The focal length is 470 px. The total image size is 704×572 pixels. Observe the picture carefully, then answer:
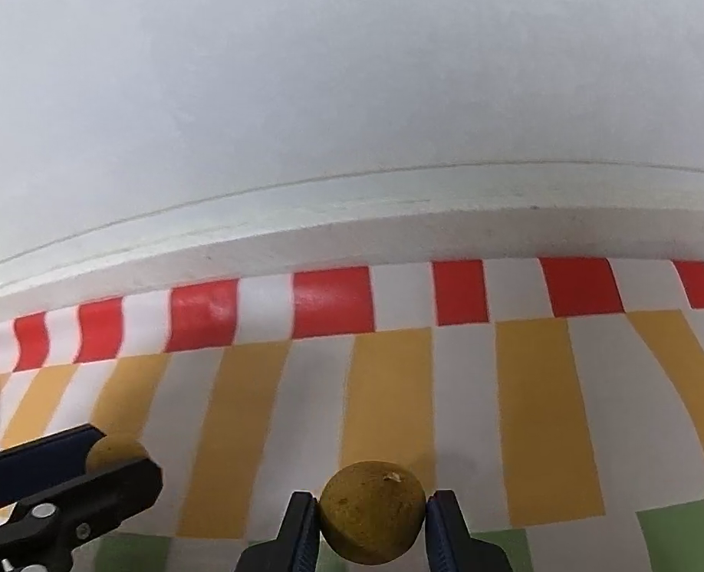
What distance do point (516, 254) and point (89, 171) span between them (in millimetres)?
242

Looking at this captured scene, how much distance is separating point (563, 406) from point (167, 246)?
221 mm

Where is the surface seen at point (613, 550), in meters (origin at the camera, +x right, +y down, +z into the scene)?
(0.090, 0.086, 0.125)

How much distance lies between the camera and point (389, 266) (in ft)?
0.821

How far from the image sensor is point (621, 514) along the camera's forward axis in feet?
0.442

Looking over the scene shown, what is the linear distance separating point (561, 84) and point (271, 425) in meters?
0.215

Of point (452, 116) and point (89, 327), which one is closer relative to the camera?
point (452, 116)

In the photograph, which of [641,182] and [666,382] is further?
[641,182]

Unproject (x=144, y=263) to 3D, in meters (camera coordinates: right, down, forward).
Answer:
(-0.119, -0.017, 0.256)

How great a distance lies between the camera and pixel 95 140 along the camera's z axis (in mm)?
226

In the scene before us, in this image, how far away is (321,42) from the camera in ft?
0.662

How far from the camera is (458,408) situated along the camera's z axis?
186mm

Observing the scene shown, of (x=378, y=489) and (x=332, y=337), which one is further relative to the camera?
(x=332, y=337)

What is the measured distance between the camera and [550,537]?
135 millimetres

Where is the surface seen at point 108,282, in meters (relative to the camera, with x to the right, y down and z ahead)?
(-0.148, -0.008, 0.262)

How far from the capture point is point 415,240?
0.805ft

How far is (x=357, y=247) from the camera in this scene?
0.249m

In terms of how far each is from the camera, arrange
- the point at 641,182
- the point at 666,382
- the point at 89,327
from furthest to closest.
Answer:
the point at 89,327 → the point at 641,182 → the point at 666,382

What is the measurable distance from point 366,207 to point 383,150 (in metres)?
0.031

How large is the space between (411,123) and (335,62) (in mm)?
48

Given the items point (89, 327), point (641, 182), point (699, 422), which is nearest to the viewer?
point (699, 422)

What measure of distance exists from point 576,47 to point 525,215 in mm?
95

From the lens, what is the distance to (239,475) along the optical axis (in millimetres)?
176
